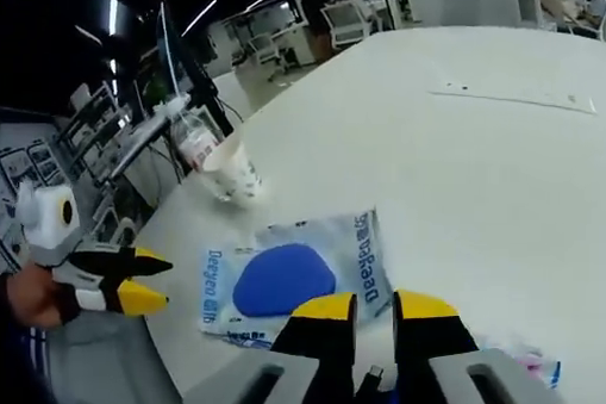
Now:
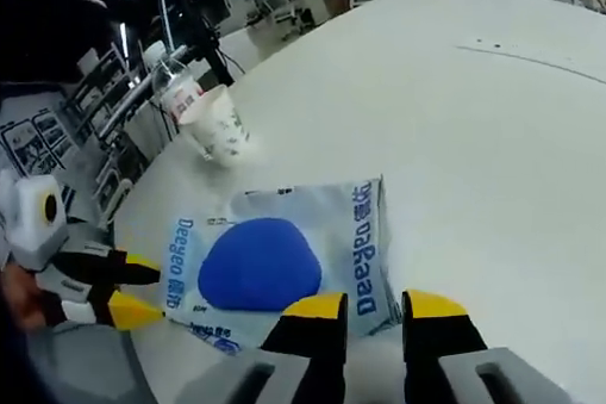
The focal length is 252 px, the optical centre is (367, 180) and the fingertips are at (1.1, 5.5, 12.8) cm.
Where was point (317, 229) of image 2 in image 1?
[329, 249]
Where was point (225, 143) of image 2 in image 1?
[244, 187]
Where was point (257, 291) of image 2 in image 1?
[287, 299]
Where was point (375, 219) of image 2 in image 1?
[373, 237]
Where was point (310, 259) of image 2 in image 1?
[326, 271]
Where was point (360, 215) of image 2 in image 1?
[361, 236]
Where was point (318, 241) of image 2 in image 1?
[331, 257]
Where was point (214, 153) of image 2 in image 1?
[234, 195]
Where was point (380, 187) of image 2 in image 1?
[374, 215]
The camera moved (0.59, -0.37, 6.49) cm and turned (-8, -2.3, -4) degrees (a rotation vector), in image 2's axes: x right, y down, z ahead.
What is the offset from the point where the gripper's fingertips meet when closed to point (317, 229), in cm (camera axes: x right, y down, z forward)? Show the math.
Match in image 1: (329, 249)
Lens distortion: small
Without the rotation = (329, 249) rotated by (8, 2.3, 4) degrees = (337, 210)
Parallax in x = 337 - 317 = 20 px
Pixels from centre = 337 - 367 = -30 px
Depth = (focal length * move right - pixels from centre * move ahead) / parallax = (252 * 0.59 - (-30) * 6.49) / 20 = (148.68 - (-194.7)) / 20 = 343.38 / 20 = 17.2 cm
Right of the camera: about -3.5 cm
Down from the camera: about 3.5 cm
From the fingertips = (right, down, depth) - fingertips = (-3.5, 3.5, 17.2) - (1.1, 5.5, 12.8) = (-4.6, -2.0, 4.4) cm
Between the fingers? no
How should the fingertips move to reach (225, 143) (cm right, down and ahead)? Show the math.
Match in image 1: (244, 187)
Lens distortion: too large to triangulate
Estimated depth: about 23.7 cm
Right of the camera: about -15.2 cm
Down from the camera: about -3.9 cm
From the fingertips = (right, down, depth) - fingertips = (-15.2, -3.9, 23.7) - (1.1, 5.5, 12.8) = (-16.3, -9.4, 10.9) cm
Between the fingers? no
